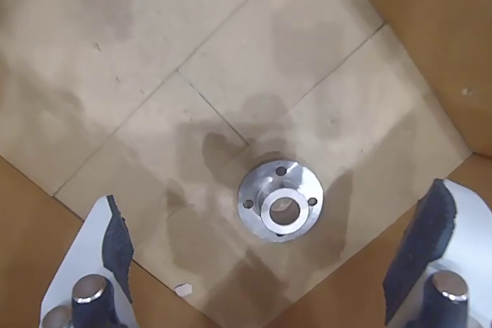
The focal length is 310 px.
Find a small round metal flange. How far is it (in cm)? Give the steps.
Position in the image: (257, 188)
Edge pixels: (241, 219), (318, 181)
Span in pixels = √((318 − 241)² + (219 − 181)²) = 86 px
Real span ≈ 5.6 cm
Depth = focal length × real span ÷ span in pixels = 310 × 5.6 ÷ 86 = 20.2 cm
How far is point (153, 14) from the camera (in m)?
0.168
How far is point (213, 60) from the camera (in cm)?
17.9
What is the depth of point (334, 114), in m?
0.197
